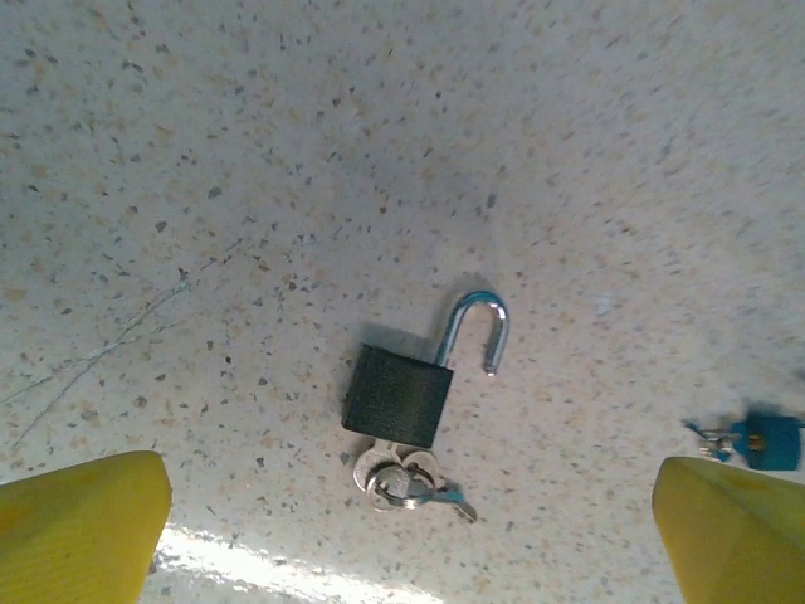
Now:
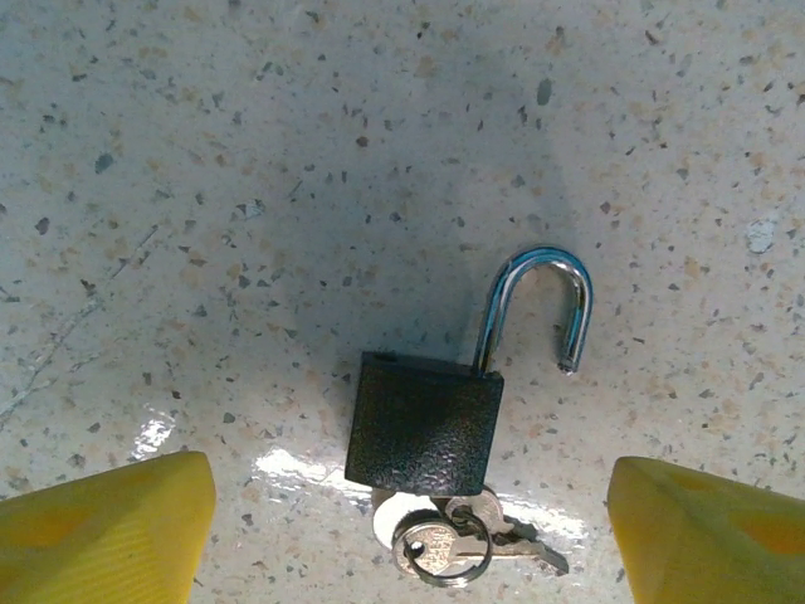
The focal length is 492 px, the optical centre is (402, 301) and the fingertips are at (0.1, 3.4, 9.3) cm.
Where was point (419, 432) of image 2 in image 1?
[400, 398]
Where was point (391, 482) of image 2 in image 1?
[377, 431]
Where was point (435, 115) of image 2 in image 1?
[428, 202]
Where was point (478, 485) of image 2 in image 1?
[430, 441]
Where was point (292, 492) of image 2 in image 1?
[297, 443]
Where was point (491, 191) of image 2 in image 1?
[454, 254]
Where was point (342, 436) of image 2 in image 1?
[339, 403]
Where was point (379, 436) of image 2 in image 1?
[373, 398]
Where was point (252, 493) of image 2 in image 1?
[267, 441]
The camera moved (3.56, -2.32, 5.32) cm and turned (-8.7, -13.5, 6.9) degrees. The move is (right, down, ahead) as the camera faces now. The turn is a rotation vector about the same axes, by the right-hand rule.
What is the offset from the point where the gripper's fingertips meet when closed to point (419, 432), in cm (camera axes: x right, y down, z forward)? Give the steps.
Match in image 1: (400, 398)
Lens distortion: small
With the camera's turn undone = (400, 398) rotated by (8.7, 13.5, -6.9) degrees = (524, 316)
Parallax in y = 316 − 432 = -116 px
Pixels from centre = 316 − 301 = 15 px
Depth = (focal length × move down − pixels from centre × move ahead) / parallax = (492 × (-2.32) − 15 × 5.32) / (-116) = (-1141.44 − 79.8) / (-116) = -1221.24 / (-116) = 10.5 cm
Right of the camera = (x − centre x) × depth / focal length = (419 − 402) × 10.5 / 492 = 0.4 cm
Down from the camera = (y − centre y) × depth / focal length = (432 − 301) × 10.5 / 492 = 2.8 cm
From the fingertips = (right, down, depth) − fingertips = (0.4, 2.8, 10.5) − (0.1, 3.4, 9.3) = (0.3, -0.6, 1.2) cm
Between the fingers? maybe
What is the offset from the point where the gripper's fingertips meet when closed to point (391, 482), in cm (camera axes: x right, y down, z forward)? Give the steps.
Match in image 1: (377, 431)
Lens distortion: small
With the camera's turn undone = (377, 431) rotated by (8.7, 13.5, -6.9) degrees = (504, 350)
Parallax in y = 350 − 482 = -132 px
Pixels from centre = 350 − 301 = 49 px
Depth = (focal length × move down − pixels from centre × move ahead) / parallax = (492 × (-2.32) − 49 × 5.32) / (-132) = (-1141.44 − 260.68) / (-132) = -1402.12 / (-132) = 10.6 cm
Right of the camera = (x − centre x) × depth / focal length = (391 − 402) × 10.6 / 492 = -0.2 cm
Down from the camera = (y − centre y) × depth / focal length = (482 − 301) × 10.6 / 492 = 3.9 cm
From the fingertips = (right, down, depth) − fingertips = (-0.2, 3.9, 10.6) − (0.1, 3.4, 9.3) = (-0.3, 0.5, 1.3) cm
Between the fingers? maybe
